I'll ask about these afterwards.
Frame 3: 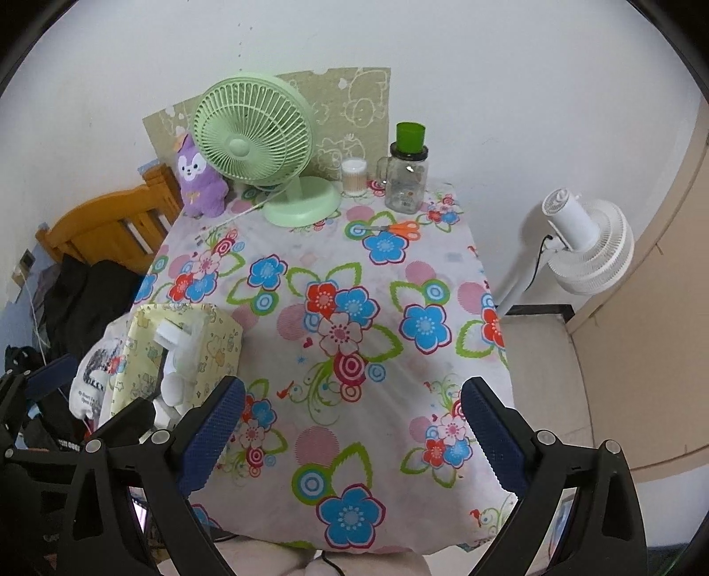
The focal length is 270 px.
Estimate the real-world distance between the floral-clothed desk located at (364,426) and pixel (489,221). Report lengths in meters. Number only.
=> 0.689
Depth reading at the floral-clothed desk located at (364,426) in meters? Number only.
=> 0.329
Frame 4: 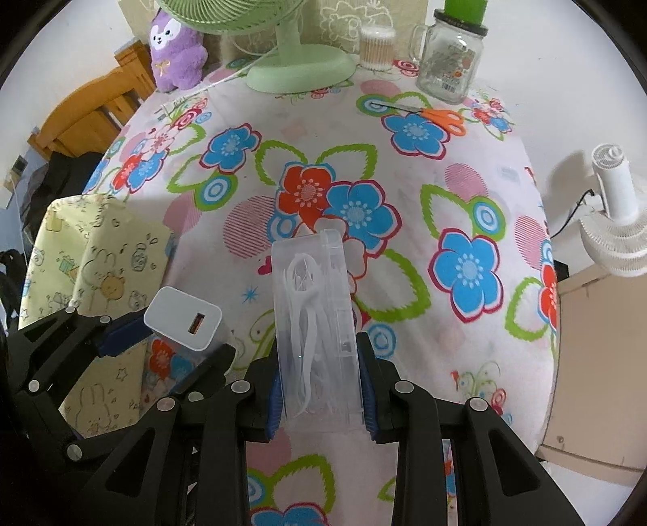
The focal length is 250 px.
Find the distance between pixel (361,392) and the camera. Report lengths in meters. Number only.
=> 0.087
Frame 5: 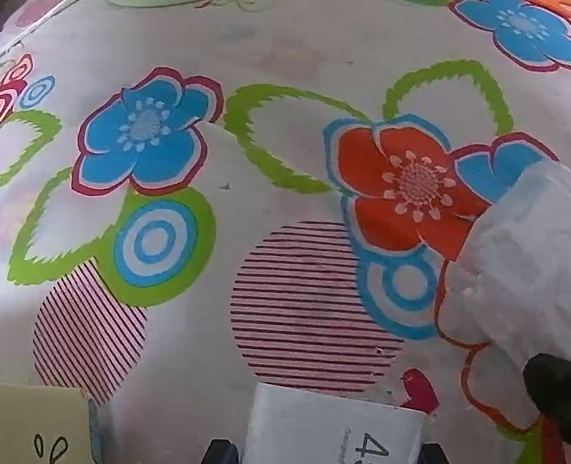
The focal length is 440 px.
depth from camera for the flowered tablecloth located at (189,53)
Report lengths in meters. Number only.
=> 0.224
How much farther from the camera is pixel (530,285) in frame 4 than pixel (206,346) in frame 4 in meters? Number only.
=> 0.069
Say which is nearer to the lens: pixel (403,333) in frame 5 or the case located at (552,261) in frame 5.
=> case located at (552,261) in frame 5
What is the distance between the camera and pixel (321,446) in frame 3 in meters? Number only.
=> 0.316
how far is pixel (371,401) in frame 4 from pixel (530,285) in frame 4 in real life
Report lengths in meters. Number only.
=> 0.224
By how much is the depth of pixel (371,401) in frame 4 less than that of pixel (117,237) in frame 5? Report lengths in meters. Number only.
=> 0.096
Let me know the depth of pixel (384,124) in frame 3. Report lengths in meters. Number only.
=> 0.504
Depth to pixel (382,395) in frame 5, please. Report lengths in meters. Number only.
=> 0.128
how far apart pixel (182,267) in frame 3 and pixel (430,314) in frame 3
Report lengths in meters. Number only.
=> 0.501
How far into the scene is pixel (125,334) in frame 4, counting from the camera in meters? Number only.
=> 0.105
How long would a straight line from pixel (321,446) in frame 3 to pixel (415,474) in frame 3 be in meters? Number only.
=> 0.127
